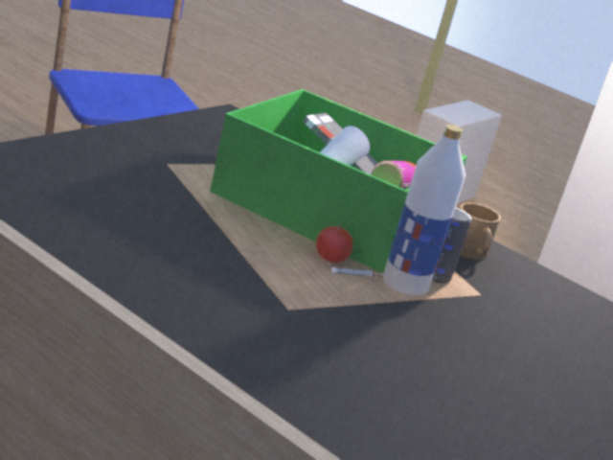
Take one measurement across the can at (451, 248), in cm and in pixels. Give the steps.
Actual size ≈ 13.8 cm
Endpoints: (440, 282), (463, 213)
Size in pixels = √((463 - 440)² + (282 - 213)²) = 73 px
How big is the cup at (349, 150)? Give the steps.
Actual size ≈ 6.1 cm
Endpoints: (335, 137), (358, 159)
Size in pixels = √((358 - 335)² + (159 - 137)²) = 32 px
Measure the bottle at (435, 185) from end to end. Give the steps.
Actual size ≈ 31.7 cm
Endpoints: (401, 292), (455, 126)
Size in pixels = √((455 - 401)² + (292 - 126)²) = 175 px
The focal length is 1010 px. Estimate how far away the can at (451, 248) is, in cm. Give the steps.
Distance = focal length · actual size / size in pixels = 1010 · 13.8 / 73 = 190.9 cm
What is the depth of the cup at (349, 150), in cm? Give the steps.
Distance = focal length · actual size / size in pixels = 1010 · 6.1 / 32 = 192.5 cm
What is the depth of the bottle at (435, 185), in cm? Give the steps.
Distance = focal length · actual size / size in pixels = 1010 · 31.7 / 175 = 183.0 cm
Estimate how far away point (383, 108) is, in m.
5.347
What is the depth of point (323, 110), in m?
2.197
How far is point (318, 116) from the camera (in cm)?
206.8
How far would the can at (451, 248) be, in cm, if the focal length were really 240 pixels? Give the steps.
Distance = focal length · actual size / size in pixels = 240 · 13.8 / 73 = 45.4 cm
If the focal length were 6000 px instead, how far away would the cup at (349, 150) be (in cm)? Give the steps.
Distance = focal length · actual size / size in pixels = 6000 · 6.1 / 32 = 1143.8 cm
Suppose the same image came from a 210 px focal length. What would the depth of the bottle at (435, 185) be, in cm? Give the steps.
Distance = focal length · actual size / size in pixels = 210 · 31.7 / 175 = 38.0 cm
